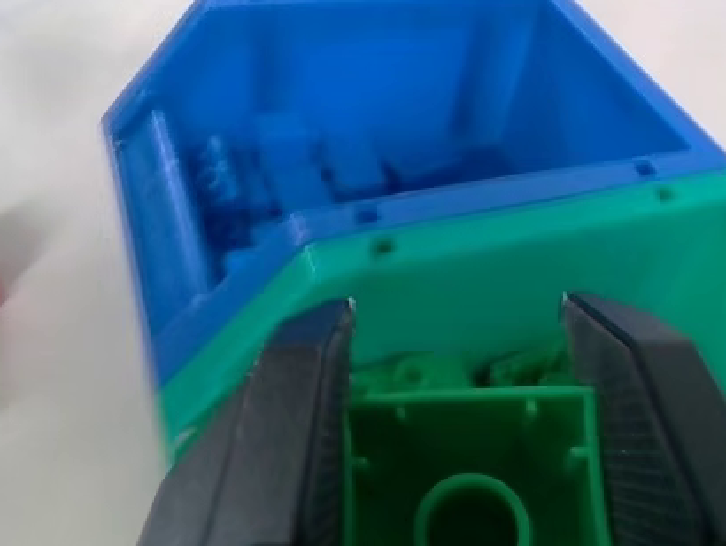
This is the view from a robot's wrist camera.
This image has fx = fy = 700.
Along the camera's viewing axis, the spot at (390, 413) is 83 mm out.
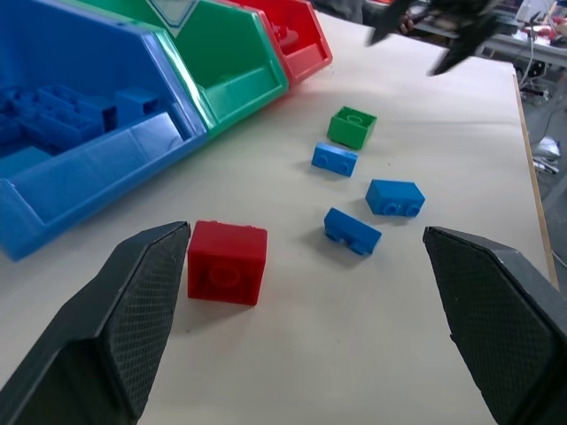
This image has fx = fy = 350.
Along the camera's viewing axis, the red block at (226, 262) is 140 mm out.
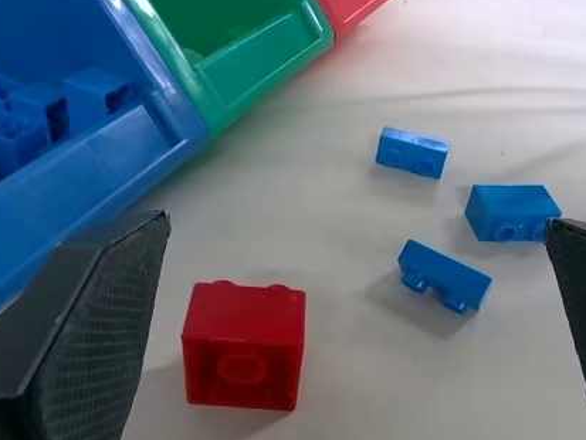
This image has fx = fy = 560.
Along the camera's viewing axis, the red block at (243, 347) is 144 mm out.
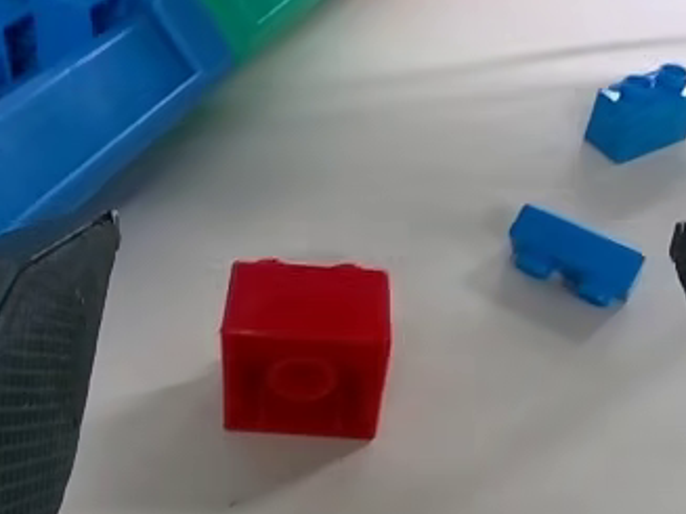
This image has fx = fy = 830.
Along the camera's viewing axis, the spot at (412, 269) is 206 mm out.
